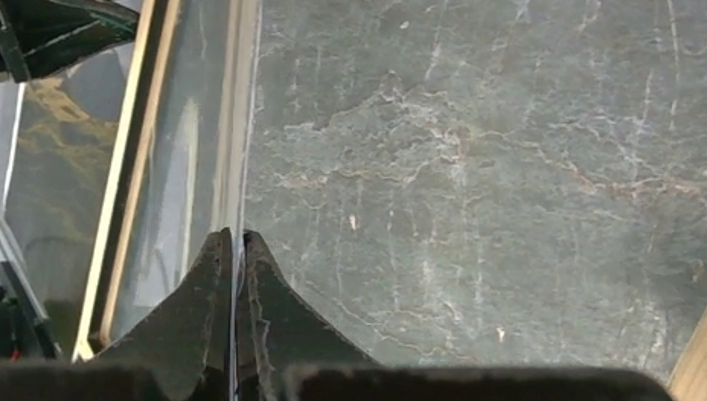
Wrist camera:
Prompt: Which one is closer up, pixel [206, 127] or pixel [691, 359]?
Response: pixel [691, 359]

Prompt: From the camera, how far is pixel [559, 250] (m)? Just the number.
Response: 0.193

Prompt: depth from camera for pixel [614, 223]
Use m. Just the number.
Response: 0.182

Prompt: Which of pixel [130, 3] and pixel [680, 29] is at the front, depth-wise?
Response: pixel [680, 29]

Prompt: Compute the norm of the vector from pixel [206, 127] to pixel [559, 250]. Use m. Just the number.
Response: 0.209

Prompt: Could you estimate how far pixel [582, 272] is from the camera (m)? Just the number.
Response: 0.188

